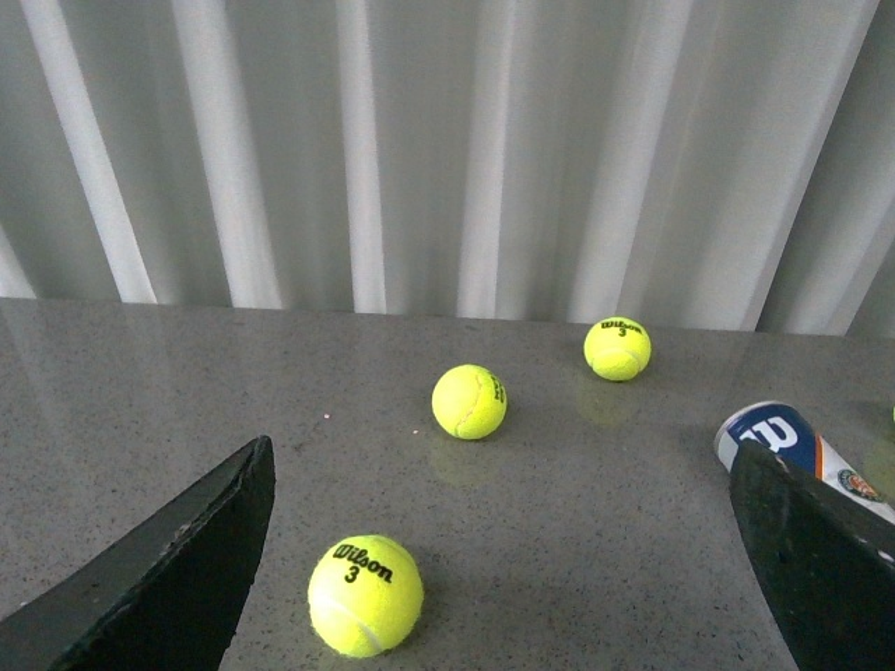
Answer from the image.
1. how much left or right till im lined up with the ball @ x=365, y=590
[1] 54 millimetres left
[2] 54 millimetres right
[1]
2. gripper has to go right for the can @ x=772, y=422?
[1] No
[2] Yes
[2]
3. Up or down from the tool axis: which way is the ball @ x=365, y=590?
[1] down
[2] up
[1]
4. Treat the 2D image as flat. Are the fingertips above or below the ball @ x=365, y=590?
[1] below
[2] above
[2]
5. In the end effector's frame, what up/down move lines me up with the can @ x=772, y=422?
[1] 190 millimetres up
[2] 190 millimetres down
[2]
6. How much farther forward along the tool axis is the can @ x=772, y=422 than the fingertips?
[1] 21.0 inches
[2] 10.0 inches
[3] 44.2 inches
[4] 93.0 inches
[2]
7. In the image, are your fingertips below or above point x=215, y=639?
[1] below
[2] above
[2]
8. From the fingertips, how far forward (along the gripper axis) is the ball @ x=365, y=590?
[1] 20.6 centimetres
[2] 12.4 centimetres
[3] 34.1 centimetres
[2]
